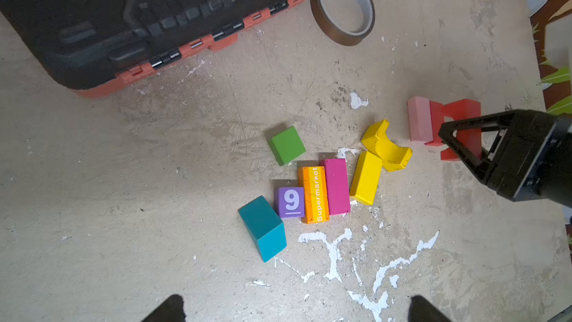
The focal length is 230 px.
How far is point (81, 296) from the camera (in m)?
0.181
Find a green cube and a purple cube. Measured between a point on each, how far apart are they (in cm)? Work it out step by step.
Green cube: at (286, 144), depth ~ 24.8 cm
Purple cube: at (290, 202), depth ~ 24.2 cm
Difference across the image ~ 5.7 cm
Depth difference = 24.8 - 24.2 = 0.6 cm
Distance = sqrt(difference across the image**2 + depth difference**2) = sqrt(5.7**2 + 0.6**2) = 5.7 cm
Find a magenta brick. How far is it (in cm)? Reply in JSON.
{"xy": [337, 185], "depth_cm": 26.9}
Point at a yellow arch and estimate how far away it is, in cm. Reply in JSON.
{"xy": [387, 146], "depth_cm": 31.0}
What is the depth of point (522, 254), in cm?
43.5
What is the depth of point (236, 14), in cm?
21.1
